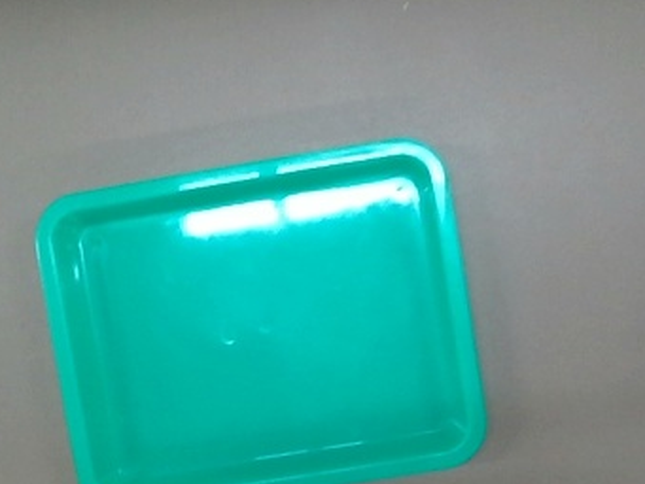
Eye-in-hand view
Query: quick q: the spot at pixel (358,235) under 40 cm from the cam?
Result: No
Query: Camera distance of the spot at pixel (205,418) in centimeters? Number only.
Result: 61.0
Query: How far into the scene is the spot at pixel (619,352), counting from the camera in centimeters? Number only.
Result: 58.9
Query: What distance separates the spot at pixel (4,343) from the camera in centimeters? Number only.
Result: 62.4
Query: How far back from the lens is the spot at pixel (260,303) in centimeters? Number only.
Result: 61.0
